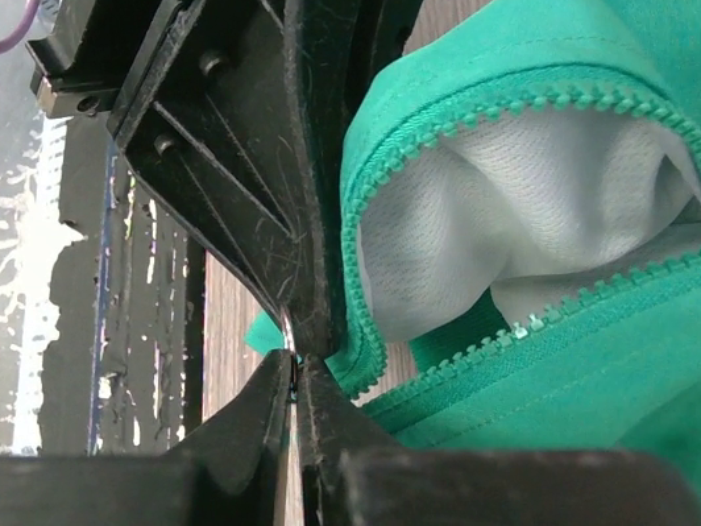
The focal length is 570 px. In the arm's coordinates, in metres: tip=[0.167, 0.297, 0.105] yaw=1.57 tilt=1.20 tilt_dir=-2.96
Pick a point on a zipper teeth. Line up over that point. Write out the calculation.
Zipper teeth: at (625, 100)
Spot straight below the gripper: (395, 397)
Gap right in the picture ≈ 0.080 m
Gap up in the picture ≈ 0.033 m
Picture right, in the arm's axes = (cos(yaw), sin(yaw)) = (cos(1.57), sin(1.57)) = (0.001, 1.000)
Picture up, in the arm's axes = (-sin(yaw), cos(yaw)) = (-1.000, 0.001)
Move = gap right × picture right + gap up × picture up = 0.080 × (0.001, 1.000) + 0.033 × (-1.000, 0.001) = (-0.033, 0.080) m
Target = tip + move = (0.167, 0.297) + (-0.033, 0.080) = (0.134, 0.377) m
Length of the move = √((-0.033)² + 0.080²) = 0.087 m
Lined up already (within 0.02 m)? 0.087 ≥ 0.02, so no
